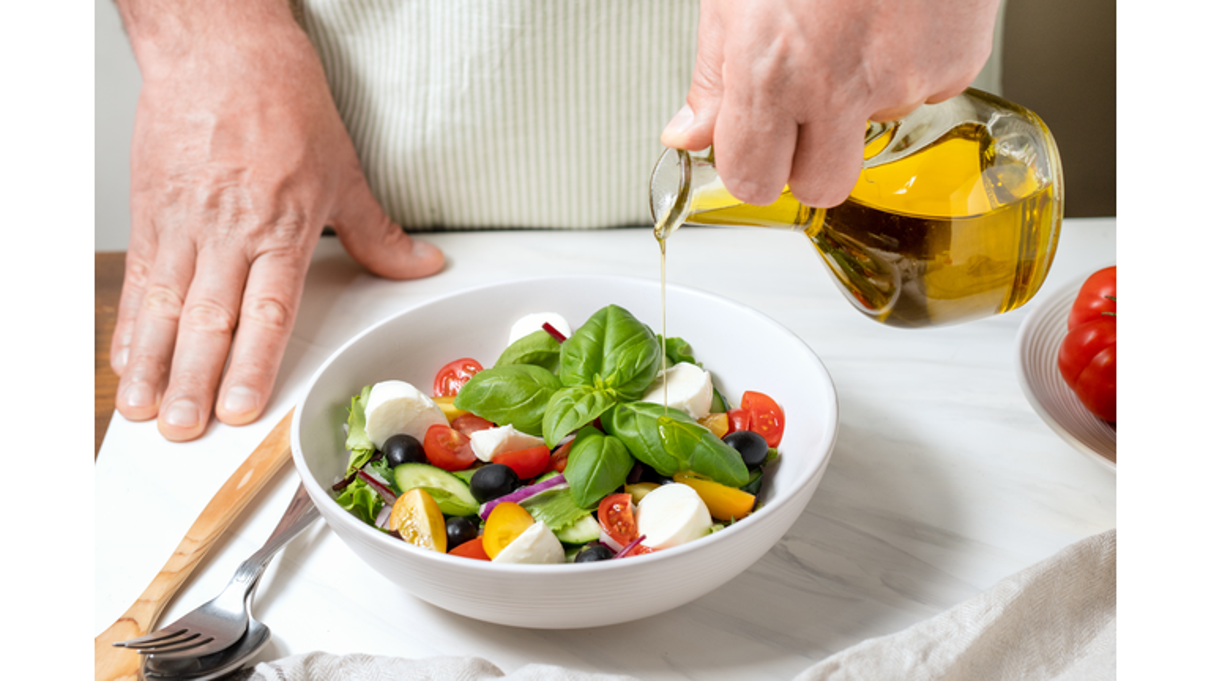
Operator: In three-dimensional space, how far apart are the red onion slice near column 522, row 494 and the whole red tomato near column 1093, row 346?
Robot: Around 9.6 inches.
Operator: How far does the camera sit from the red onion slice near column 522, row 494?
Robot: Around 16.0 inches.
